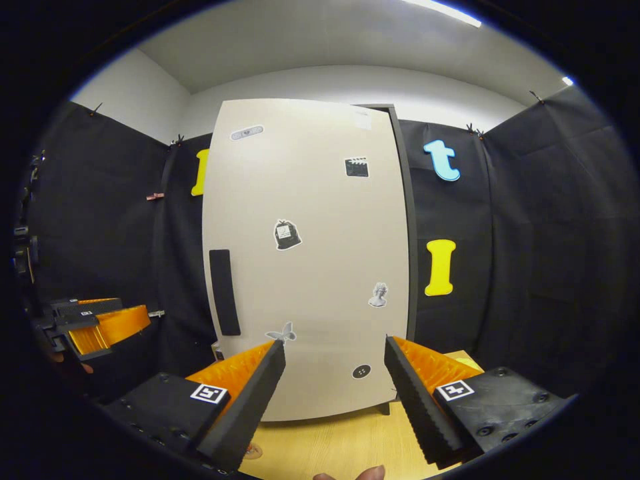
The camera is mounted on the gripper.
So which is further, the point at [315, 240] or the point at [211, 389]?
A: the point at [211, 389]
B: the point at [315, 240]
-> B: the point at [315, 240]
Please determine whether the point at [350, 179] is closer to the camera than the point at [241, 206].
A: No
B: Yes
-> A: No
Estimate the distance from the camera to the point at [379, 120].
A: 33.4 centimetres
B: 65.9 centimetres
C: 17.0 centimetres
-> A: 33.4 centimetres
Determine whether the point at [271, 181] or the point at [197, 310] is closer to the camera.
A: the point at [197, 310]
B: the point at [271, 181]
-> B: the point at [271, 181]
